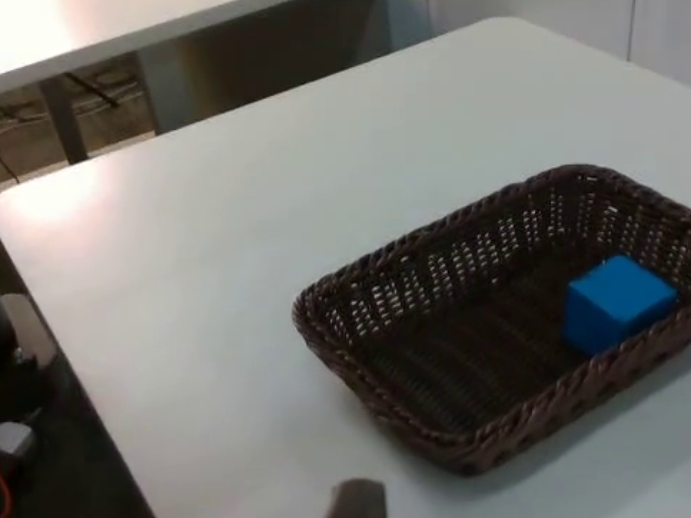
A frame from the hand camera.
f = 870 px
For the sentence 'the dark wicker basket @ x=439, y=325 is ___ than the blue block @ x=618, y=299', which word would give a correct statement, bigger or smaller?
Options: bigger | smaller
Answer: bigger
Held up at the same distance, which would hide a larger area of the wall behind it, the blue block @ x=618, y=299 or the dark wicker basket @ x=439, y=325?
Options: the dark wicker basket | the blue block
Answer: the dark wicker basket
